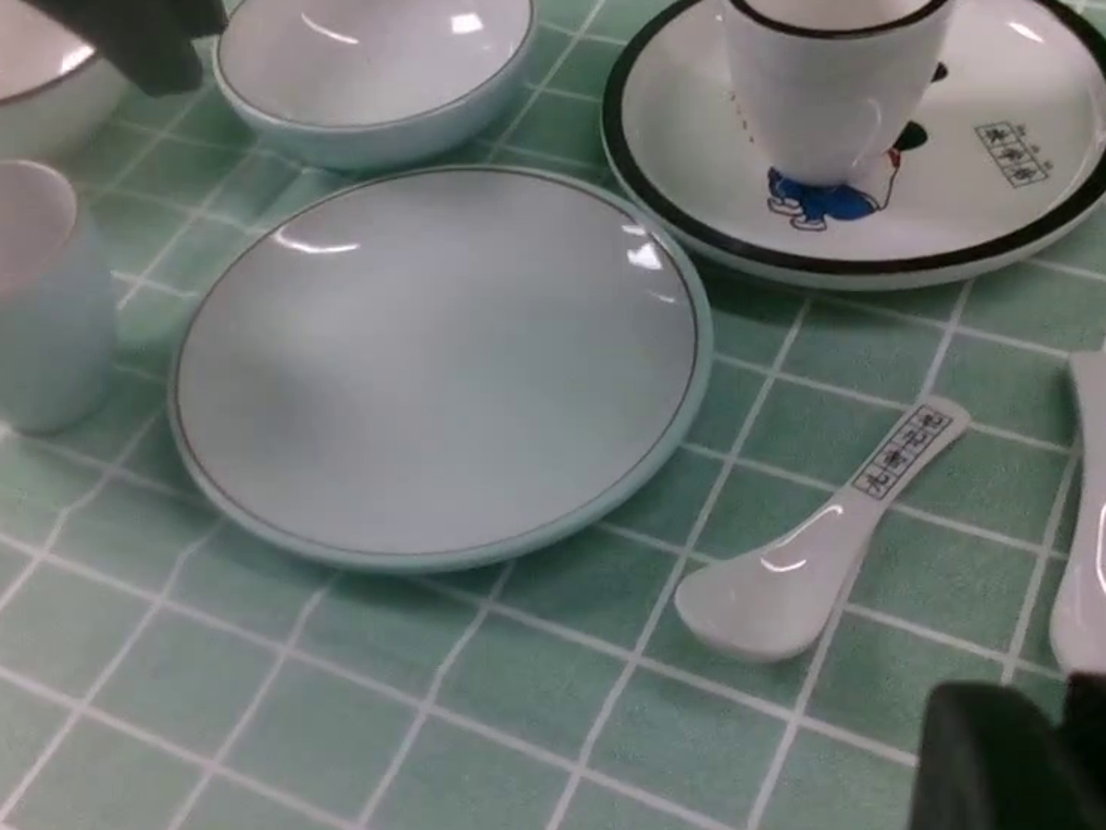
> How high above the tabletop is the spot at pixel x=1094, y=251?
0.0 centimeters
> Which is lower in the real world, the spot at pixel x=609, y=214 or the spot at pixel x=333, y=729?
the spot at pixel x=333, y=729
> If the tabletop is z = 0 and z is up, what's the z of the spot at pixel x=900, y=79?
6.0 centimeters
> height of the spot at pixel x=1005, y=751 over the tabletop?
25.2 centimeters
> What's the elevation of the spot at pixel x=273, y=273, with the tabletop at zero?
1.6 centimeters
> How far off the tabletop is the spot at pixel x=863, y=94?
5.7 centimeters
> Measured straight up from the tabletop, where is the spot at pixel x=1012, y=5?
1.9 centimeters
